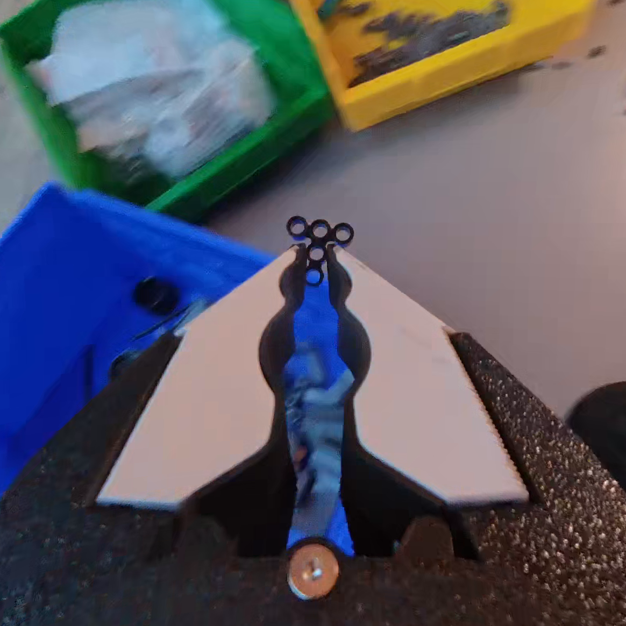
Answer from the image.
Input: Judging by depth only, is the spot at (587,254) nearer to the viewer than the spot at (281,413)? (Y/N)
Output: N
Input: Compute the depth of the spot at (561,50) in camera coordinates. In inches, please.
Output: About 14.5 inches
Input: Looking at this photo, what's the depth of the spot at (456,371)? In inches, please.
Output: About 3.4 inches
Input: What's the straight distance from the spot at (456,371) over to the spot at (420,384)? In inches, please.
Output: About 0.3 inches
